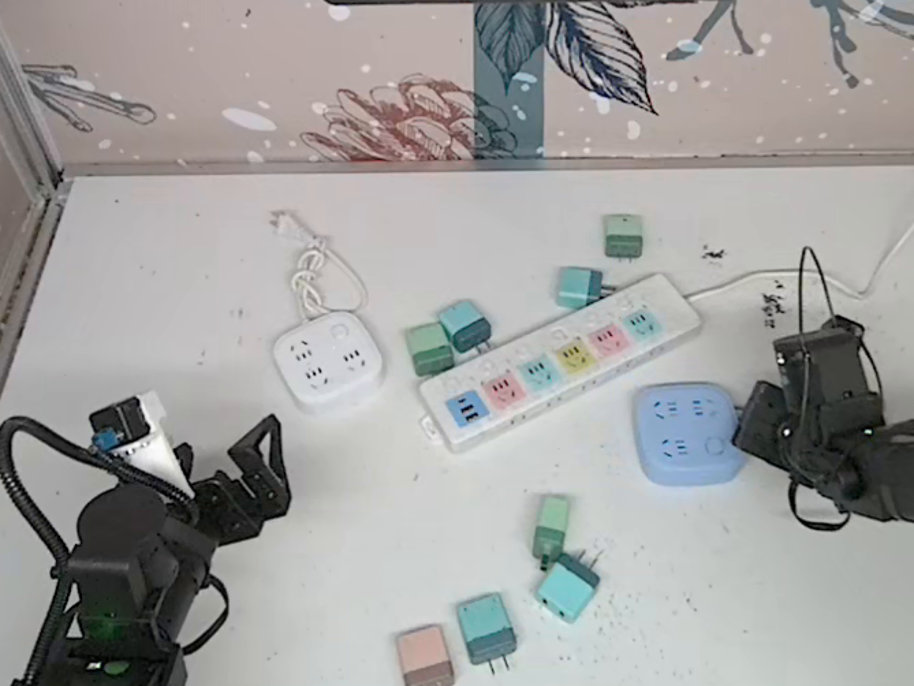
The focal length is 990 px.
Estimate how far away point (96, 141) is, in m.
1.247
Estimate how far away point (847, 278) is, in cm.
110.0
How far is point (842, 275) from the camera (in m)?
1.100
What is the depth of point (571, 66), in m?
1.181
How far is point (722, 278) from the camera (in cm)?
110.4
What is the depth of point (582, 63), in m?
1.180
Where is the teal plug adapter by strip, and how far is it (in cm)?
(575, 287), 109.0 cm
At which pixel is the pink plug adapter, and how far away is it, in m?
(426, 666), 0.833 m
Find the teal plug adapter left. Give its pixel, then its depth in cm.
(467, 330), 105.1 cm
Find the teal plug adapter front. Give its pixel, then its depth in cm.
(491, 637), 84.6 cm
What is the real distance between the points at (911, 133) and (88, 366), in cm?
101.3
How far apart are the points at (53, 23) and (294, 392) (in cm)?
50.4
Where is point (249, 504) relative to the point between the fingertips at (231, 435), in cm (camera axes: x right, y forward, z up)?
3.4, -8.3, -3.9
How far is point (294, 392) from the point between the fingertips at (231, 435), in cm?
14.8
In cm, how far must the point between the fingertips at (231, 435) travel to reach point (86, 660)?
23.6
